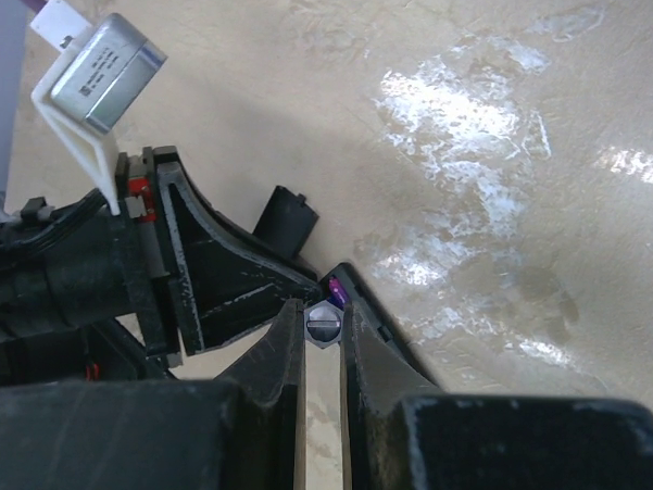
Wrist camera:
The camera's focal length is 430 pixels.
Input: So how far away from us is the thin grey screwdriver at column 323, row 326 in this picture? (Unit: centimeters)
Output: 12.8 centimeters
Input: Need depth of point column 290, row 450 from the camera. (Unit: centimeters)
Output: 7.7 centimeters
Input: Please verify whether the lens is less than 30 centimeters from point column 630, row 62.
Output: yes
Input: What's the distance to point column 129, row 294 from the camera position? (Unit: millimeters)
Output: 193 millimeters
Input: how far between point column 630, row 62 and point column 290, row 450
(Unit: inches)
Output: 8.4 inches
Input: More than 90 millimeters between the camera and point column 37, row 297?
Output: yes
